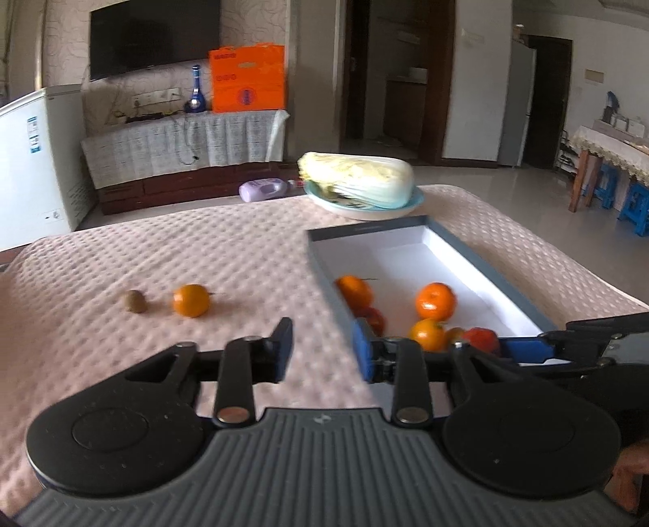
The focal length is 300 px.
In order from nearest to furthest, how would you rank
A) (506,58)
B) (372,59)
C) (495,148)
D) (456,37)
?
1. (456,37)
2. (506,58)
3. (495,148)
4. (372,59)

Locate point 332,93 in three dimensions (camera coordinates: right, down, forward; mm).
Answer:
(61, -1150, 1943)

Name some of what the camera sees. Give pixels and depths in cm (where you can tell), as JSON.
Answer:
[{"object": "cabbage", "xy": [356, 182], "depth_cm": 47.5}, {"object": "apple", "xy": [481, 338], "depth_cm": 18.6}, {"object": "small brown fruit", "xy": [135, 301], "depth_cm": 26.9}, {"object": "white freezer", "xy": [37, 162]}, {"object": "box", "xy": [320, 259], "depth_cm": 30.1}]

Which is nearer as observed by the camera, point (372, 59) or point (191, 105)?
point (191, 105)

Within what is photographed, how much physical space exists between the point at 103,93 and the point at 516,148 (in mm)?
3954

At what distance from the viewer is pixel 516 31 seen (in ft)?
6.757

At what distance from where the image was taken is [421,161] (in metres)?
2.666

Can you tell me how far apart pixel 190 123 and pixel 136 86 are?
664 millimetres

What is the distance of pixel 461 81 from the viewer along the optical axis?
7.114 ft

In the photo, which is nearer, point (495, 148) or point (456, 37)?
point (456, 37)

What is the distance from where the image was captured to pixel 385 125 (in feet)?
11.147

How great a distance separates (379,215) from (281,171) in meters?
1.533

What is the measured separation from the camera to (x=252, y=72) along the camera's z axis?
138.0cm

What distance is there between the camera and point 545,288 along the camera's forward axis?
0.328 meters

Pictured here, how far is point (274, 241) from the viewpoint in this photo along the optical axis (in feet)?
1.341

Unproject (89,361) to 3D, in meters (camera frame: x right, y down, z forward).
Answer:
(-0.223, 0.102, 0.210)

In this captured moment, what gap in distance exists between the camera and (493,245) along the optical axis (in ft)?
1.383

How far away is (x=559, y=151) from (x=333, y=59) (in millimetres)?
3394
